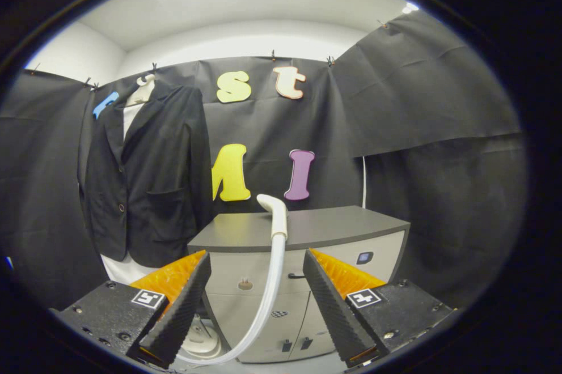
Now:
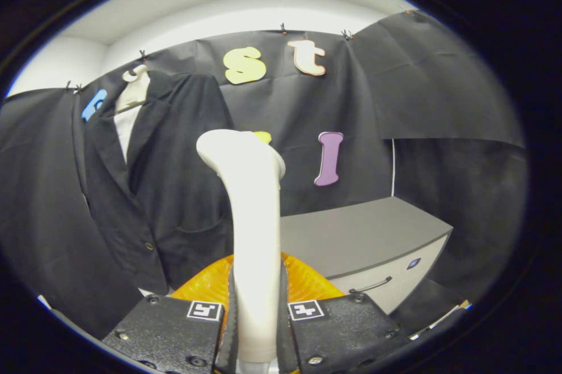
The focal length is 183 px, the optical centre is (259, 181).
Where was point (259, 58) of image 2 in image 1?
[247, 81]
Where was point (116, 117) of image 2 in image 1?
[125, 109]
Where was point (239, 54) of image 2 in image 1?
[231, 77]
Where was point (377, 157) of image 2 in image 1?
[348, 176]
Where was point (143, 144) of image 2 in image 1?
[140, 127]
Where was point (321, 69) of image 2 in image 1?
[299, 93]
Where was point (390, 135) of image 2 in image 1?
[360, 152]
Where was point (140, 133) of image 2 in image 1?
[139, 120]
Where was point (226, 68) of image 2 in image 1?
[218, 88]
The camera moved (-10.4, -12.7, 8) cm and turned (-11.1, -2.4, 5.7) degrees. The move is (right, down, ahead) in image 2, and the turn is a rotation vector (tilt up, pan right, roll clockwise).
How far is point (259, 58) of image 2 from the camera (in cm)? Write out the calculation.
Match in image 1: (247, 81)
Lens distortion: too large to triangulate
Depth ≈ 68.1 cm
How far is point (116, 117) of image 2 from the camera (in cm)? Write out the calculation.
Match in image 1: (125, 109)
Lens distortion: too large to triangulate
Depth ≈ 30.4 cm
